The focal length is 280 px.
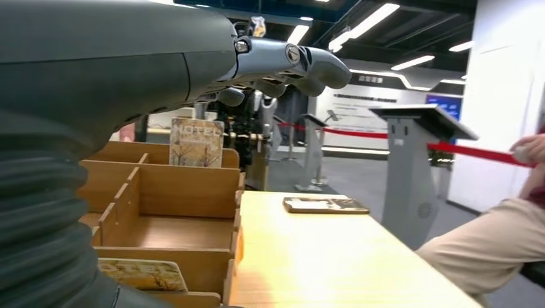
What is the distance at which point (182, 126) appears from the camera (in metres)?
0.273

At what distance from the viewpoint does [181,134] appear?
10.78 inches

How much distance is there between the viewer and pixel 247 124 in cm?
236.6
